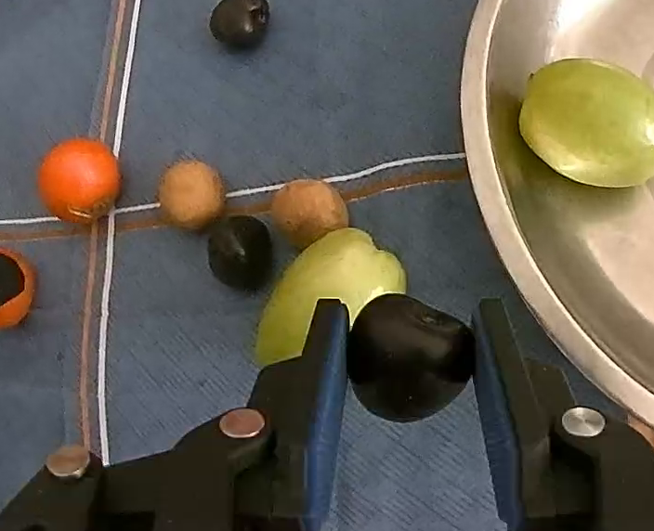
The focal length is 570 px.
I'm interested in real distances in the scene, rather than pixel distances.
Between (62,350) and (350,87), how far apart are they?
0.534 ft

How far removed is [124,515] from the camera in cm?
7.2

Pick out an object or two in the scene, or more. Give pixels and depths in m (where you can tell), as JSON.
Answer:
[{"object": "glossy dark plum", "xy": [412, 356], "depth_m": 0.108}, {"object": "green mango", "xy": [333, 290]}]

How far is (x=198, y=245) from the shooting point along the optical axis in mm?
215

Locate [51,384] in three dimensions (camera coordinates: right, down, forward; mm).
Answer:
(-119, 55, 223)

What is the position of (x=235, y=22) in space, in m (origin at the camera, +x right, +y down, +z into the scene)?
(-0.040, -0.098, 0.217)

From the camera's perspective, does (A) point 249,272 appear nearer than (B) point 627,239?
No

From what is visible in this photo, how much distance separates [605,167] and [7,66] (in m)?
0.313

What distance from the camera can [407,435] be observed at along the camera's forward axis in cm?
17.6

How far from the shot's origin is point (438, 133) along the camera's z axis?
0.637 ft

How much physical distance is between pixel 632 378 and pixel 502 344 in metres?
0.059

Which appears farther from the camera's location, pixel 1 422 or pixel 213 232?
pixel 1 422

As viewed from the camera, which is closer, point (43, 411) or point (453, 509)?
point (453, 509)

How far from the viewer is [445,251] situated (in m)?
0.185

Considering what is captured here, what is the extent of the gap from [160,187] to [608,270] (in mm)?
159

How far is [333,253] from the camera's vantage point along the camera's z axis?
16.4 cm

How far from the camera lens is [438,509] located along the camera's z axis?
0.551 ft

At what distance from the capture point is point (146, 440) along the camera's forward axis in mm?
204
